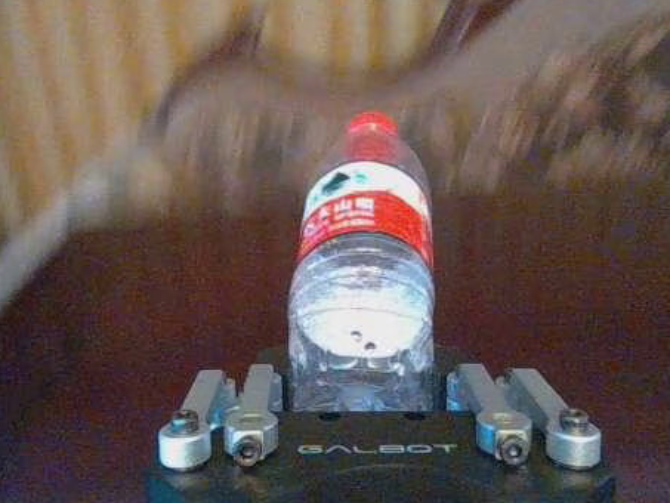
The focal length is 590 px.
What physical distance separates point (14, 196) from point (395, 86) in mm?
1584

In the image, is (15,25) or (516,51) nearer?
(516,51)

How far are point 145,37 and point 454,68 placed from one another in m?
1.146

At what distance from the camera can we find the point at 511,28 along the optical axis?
159.4 cm

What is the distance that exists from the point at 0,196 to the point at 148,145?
3.427ft

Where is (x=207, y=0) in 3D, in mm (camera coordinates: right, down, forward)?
(-449, -888, 2014)

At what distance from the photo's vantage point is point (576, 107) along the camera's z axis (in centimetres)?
143.0

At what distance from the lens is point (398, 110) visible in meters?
1.554

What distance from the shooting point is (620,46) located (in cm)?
139.6

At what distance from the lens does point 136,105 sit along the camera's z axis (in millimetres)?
2187

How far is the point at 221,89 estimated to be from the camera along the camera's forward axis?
1.583 m

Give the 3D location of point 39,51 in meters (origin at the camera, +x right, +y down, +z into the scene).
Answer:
(-1.061, -0.720, 2.039)

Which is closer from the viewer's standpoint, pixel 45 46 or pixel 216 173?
pixel 216 173

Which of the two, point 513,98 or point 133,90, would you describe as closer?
point 513,98

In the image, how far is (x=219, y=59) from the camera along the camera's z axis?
62.47 inches

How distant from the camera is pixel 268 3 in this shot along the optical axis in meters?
2.020

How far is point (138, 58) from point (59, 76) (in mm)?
294
